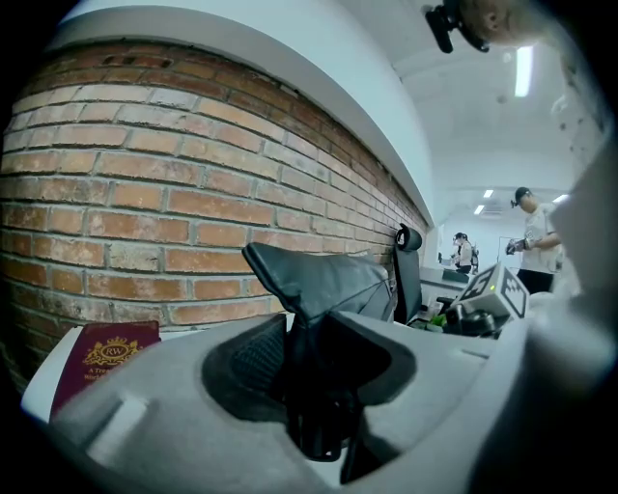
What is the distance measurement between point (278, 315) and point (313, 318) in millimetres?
24

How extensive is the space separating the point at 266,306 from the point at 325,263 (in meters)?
0.299

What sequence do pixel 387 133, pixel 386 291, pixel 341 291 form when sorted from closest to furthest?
pixel 341 291, pixel 386 291, pixel 387 133

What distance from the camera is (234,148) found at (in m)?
0.276

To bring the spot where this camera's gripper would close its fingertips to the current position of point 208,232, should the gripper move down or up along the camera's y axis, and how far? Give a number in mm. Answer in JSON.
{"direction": "up", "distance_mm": 80}

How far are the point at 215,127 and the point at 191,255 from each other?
286 millimetres

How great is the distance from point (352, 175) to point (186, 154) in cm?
56.6

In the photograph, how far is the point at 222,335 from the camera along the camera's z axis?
0.206 ft

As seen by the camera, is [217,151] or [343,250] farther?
[343,250]

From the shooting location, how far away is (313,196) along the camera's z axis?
437 millimetres

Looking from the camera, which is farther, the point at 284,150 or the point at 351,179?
the point at 351,179

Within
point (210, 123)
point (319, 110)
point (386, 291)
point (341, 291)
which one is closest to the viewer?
point (341, 291)

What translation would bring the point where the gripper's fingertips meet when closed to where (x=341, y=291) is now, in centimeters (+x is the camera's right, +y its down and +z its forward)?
(2.2, -1.0, 2.0)

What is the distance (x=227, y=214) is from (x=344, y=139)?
0.537 meters

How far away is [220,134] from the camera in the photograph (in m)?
0.251

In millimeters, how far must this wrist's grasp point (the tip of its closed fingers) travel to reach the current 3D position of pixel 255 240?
270

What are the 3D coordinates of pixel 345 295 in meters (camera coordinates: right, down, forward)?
(0.034, 0.048, 0.130)

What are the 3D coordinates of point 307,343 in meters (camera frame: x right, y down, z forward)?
(-0.001, 0.071, 0.092)

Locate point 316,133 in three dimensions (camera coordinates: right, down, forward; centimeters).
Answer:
(2.4, -37.7, 42.0)

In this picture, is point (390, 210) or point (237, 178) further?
point (390, 210)

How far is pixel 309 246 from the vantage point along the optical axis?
17.49 inches

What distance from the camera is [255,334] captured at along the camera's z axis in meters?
0.068

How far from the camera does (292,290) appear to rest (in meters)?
0.097

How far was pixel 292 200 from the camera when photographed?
39.0cm

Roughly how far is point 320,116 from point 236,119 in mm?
309

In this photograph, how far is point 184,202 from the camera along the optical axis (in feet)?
0.754

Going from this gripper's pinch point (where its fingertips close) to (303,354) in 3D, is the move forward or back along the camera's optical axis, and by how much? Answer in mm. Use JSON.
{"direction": "back", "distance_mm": 18}
